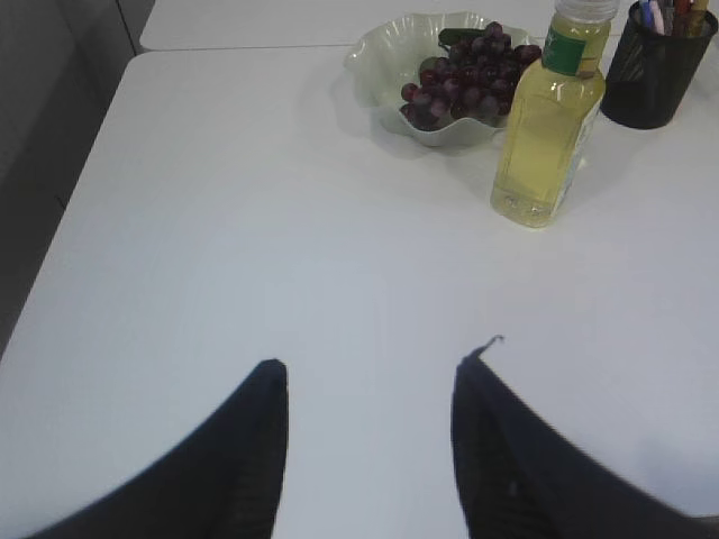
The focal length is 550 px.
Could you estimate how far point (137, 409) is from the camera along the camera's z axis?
39.8 cm

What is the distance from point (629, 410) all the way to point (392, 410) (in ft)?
0.546

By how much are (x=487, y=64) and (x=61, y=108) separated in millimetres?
1024

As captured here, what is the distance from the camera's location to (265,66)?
2.225 feet

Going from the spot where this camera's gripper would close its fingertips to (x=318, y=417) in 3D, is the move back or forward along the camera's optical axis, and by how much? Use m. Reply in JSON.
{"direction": "forward", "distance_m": 0.272}

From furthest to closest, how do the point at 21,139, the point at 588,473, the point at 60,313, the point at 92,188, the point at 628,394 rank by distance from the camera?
the point at 21,139 → the point at 92,188 → the point at 60,313 → the point at 628,394 → the point at 588,473

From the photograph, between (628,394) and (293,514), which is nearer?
(293,514)

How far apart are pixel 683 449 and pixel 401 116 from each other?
362mm

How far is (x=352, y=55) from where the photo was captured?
1.944 feet

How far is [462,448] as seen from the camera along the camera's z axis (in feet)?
0.353

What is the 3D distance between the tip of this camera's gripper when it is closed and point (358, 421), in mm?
283

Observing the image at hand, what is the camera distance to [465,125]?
51.7cm

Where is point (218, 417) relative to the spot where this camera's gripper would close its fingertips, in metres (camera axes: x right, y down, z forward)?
(-0.026, -0.004, -0.028)

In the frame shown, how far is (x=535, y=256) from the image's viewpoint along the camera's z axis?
0.480 m

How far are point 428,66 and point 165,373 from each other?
16.78 inches

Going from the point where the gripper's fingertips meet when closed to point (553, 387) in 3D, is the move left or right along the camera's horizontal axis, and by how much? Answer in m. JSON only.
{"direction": "right", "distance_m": 0.138}

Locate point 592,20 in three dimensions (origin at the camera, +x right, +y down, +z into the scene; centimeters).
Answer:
(15.3, -15.1, 36.7)

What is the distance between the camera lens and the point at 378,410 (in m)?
0.395

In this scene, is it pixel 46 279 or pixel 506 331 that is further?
pixel 46 279

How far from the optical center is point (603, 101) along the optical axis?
603 mm

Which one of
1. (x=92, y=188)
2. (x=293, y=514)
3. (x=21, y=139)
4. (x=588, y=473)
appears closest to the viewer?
(x=588, y=473)

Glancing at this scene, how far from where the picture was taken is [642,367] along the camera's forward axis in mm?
412

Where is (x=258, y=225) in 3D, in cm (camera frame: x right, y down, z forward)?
(-9.3, -2.4, 51.0)

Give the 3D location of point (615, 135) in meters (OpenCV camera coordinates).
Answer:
(0.268, -0.121, 0.584)

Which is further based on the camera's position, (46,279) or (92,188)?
(92,188)

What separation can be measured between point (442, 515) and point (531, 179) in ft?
0.891

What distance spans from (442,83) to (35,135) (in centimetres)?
91.9
